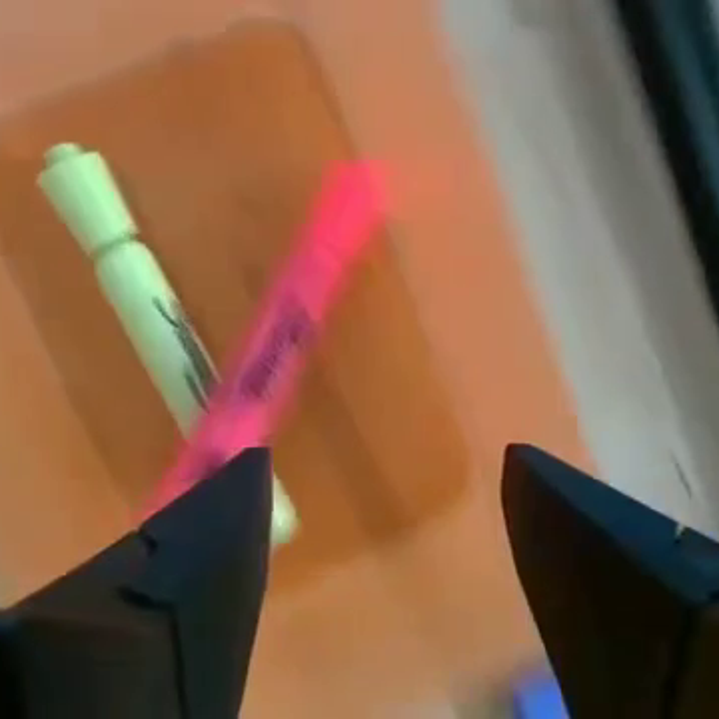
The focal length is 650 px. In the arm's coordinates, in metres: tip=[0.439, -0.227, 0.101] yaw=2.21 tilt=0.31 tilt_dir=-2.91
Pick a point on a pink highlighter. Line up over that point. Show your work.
Pink highlighter: pixel (256, 388)
Where the gripper would land: (326, 399)
Gap right in the image ≈ -0.022 m
Gap up in the image ≈ 0.006 m
Image right, in the arm's axes = (cos(yaw), sin(yaw)) = (cos(2.21), sin(2.21)) = (-0.597, 0.803)
Image up, in the arm's axes = (-sin(yaw), cos(yaw)) = (-0.803, -0.597)
Move = gap right · image right + gap up · image up = -0.022 · (-0.597, 0.803) + 0.006 · (-0.803, -0.597) = (0.008, -0.021) m
New position = tip + move = (0.439, -0.227) + (0.008, -0.021) = (0.447, -0.248) m
Length of the move = √(0.008² + (-0.021)²) = 0.022 m
Already lined up (within 0.02 m)? 0.022 ≥ 0.02, so no
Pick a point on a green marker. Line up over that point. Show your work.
Green marker: pixel (74, 180)
Where the gripper would land: (326, 399)
Gap right in the image ≈ -0.068 m
Gap up in the image ≈ 0.061 m
Image right, in the arm's axes = (cos(yaw), sin(yaw)) = (cos(2.21), sin(2.21)) = (-0.597, 0.803)
Image up, in the arm's axes = (-sin(yaw), cos(yaw)) = (-0.803, -0.597)
Move = gap right · image right + gap up · image up = -0.068 · (-0.597, 0.803) + 0.061 · (-0.803, -0.597) = (-0.008, -0.091) m
New position = tip + move = (0.439, -0.227) + (-0.008, -0.091) = (0.431, -0.318) m
Length of the move = √((-0.008)² + (-0.091)²) = 0.091 m
Already lined up (within 0.02 m)? 0.091 ≥ 0.02, so no
